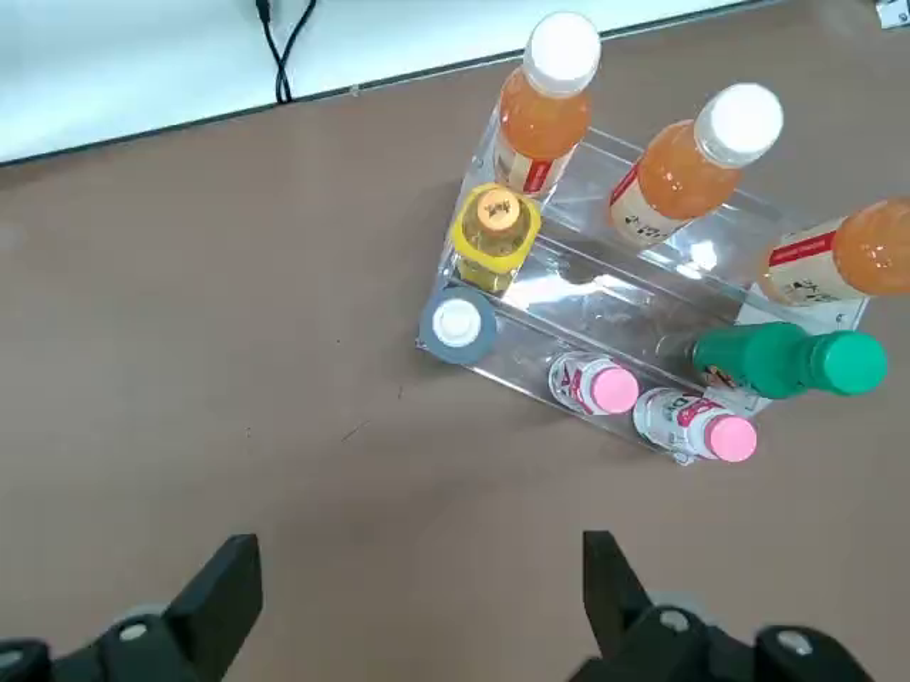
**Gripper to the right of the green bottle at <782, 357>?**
No.

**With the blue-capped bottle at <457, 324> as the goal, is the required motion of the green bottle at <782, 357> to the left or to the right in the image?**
left

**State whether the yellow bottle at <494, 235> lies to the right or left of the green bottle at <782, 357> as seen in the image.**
left

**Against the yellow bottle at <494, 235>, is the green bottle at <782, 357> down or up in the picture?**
down

